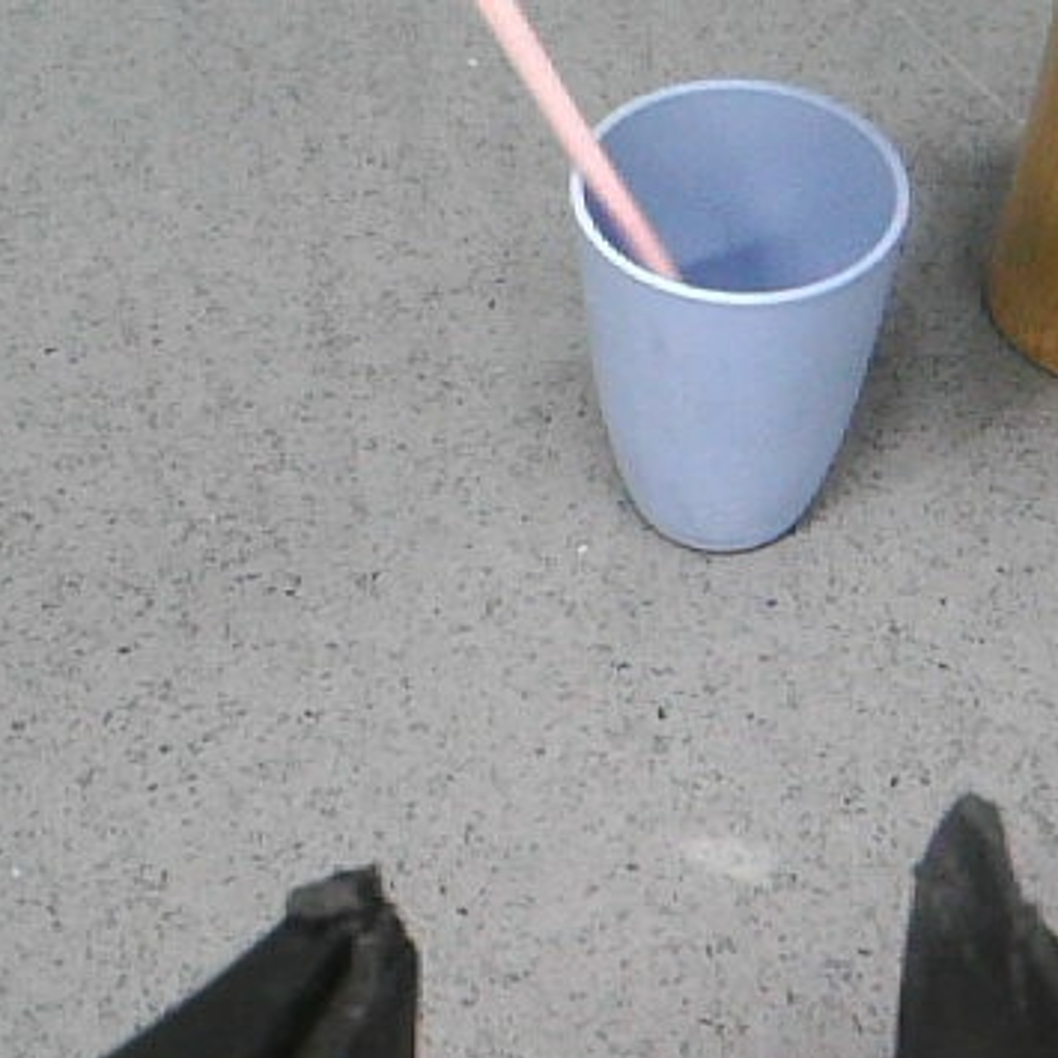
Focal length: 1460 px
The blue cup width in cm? 7.0
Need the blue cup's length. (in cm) 11.5
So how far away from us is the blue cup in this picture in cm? 33.5
